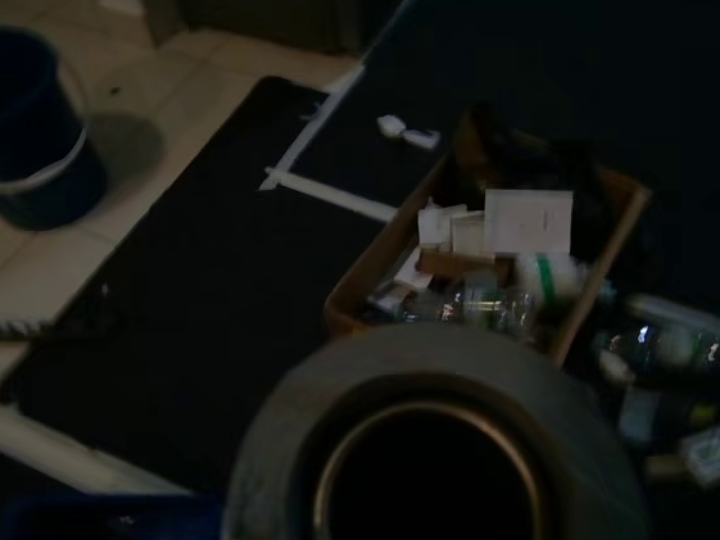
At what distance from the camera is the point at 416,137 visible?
978 mm

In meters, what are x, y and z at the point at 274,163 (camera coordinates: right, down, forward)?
(-0.160, -0.197, 0.961)

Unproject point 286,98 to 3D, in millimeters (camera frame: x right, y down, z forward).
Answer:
(-150, -352, 1060)

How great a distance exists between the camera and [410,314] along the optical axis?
0.675m

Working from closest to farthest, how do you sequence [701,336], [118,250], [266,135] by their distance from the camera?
[701,336] → [118,250] → [266,135]

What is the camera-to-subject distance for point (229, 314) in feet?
2.583

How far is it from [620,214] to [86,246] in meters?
0.837

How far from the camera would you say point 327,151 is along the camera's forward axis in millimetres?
973

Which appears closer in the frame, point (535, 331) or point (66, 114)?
point (535, 331)

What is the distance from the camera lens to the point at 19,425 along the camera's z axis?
27.45 inches

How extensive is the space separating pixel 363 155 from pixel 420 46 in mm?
360

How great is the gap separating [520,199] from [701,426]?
14.91 inches

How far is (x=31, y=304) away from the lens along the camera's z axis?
808 mm

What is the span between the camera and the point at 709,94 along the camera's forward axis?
3.431 feet

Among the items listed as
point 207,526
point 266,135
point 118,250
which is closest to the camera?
point 207,526

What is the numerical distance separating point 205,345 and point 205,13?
810 millimetres

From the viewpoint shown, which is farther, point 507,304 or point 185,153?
point 185,153

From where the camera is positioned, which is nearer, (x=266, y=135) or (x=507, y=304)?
(x=507, y=304)

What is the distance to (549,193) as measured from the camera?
0.690 metres

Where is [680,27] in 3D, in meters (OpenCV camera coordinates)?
(0.719, -0.544, 1.167)

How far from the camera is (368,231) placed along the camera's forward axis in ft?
2.854

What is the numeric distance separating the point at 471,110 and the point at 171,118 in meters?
0.633

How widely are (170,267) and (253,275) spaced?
13.9 cm
